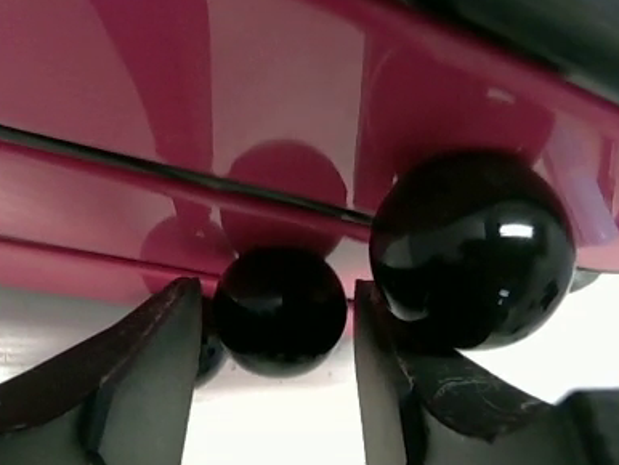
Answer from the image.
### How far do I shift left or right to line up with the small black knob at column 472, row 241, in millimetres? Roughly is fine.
30 to the right

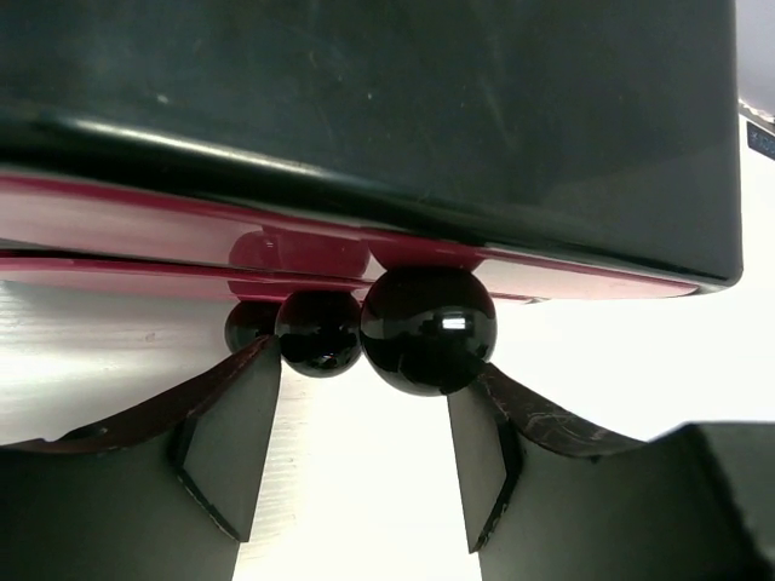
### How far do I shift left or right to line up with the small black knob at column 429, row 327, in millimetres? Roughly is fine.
16 to the right

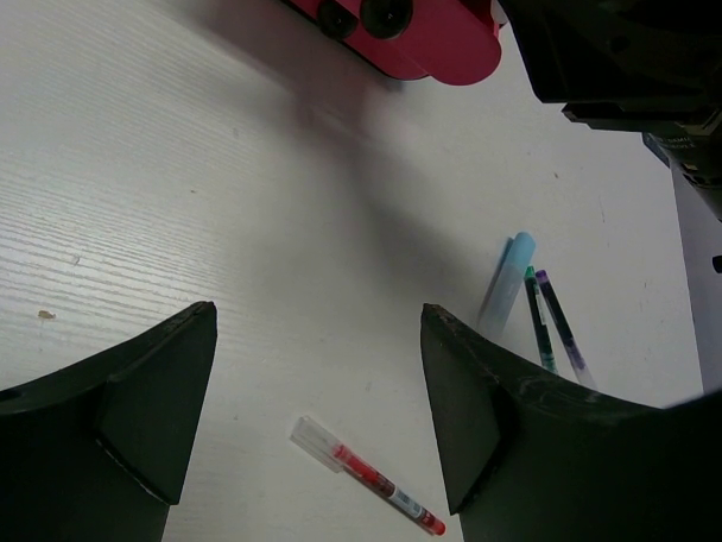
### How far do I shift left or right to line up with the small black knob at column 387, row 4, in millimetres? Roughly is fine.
34 to the right

